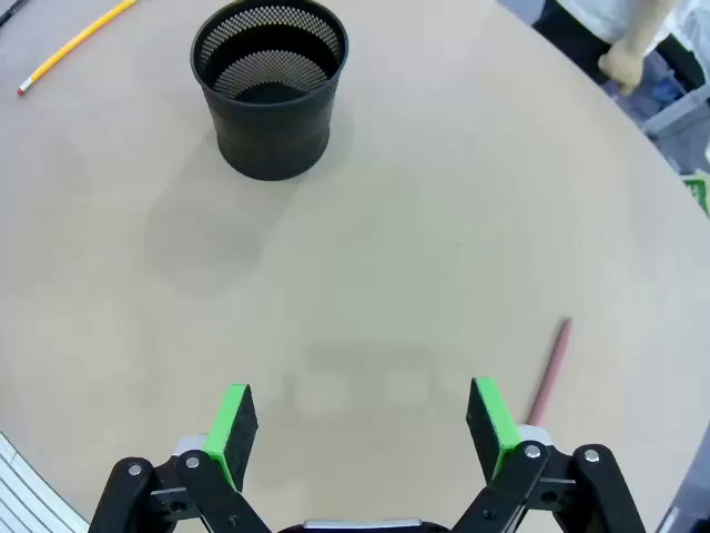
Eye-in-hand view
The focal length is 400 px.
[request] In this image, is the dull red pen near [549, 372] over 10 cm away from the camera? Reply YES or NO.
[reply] YES
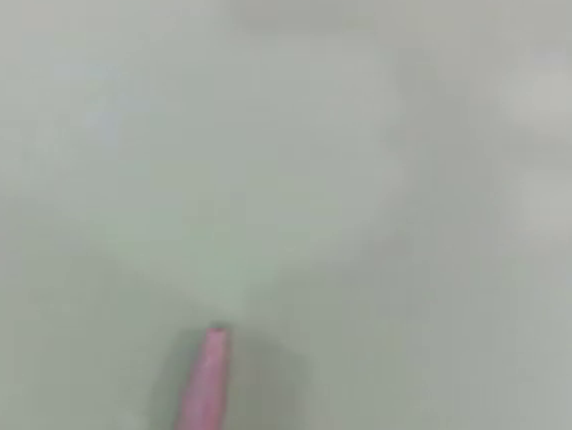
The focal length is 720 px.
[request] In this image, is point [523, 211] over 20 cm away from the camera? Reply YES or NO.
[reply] NO
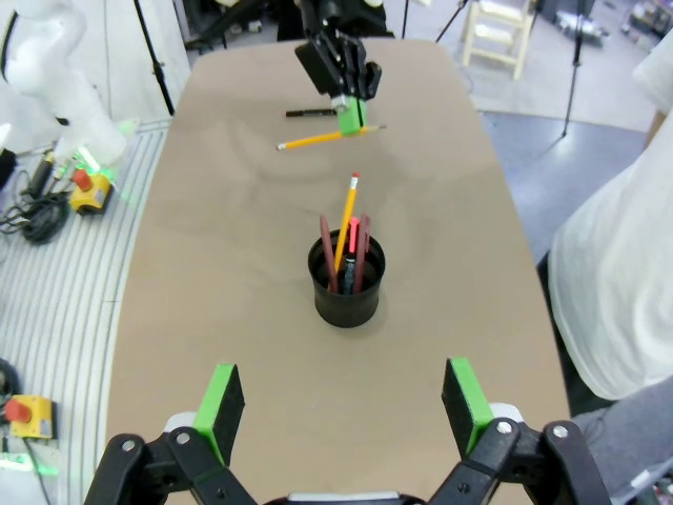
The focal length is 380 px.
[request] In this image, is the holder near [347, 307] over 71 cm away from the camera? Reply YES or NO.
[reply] NO
